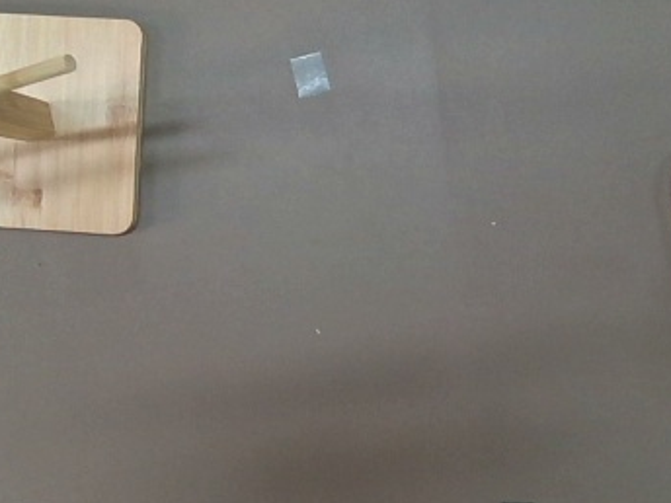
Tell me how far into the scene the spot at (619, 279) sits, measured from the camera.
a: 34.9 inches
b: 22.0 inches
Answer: b: 22.0 inches
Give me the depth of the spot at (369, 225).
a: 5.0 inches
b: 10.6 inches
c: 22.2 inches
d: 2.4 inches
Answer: c: 22.2 inches
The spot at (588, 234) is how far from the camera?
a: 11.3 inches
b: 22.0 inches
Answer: b: 22.0 inches
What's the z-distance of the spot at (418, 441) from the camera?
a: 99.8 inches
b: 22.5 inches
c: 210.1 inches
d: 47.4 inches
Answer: b: 22.5 inches
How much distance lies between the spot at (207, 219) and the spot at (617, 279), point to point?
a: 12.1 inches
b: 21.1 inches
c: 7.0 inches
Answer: a: 12.1 inches
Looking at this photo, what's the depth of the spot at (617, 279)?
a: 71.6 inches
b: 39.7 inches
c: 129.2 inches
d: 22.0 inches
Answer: d: 22.0 inches
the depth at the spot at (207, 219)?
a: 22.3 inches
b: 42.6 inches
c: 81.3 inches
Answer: a: 22.3 inches
